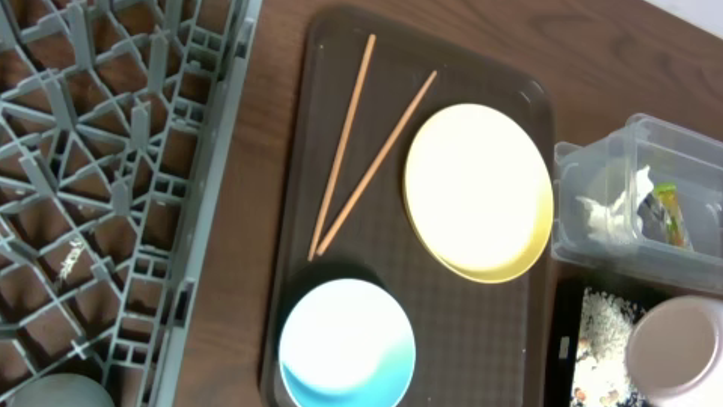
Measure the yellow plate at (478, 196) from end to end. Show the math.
True span ≈ 18.5 cm
Edge pixels: (478, 106), (478, 281)
Apparent span = 281 - 106 = 175 px
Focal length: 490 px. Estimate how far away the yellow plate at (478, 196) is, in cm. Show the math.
Depth = focal length * true span / apparent span = 490 * 18.5 / 175 = 51.8 cm
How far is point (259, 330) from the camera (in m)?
0.426
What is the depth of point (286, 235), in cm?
44.0
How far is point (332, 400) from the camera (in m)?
0.428
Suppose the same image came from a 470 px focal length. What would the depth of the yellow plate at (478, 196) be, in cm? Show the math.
Depth = focal length * true span / apparent span = 470 * 18.5 / 175 = 49.7 cm
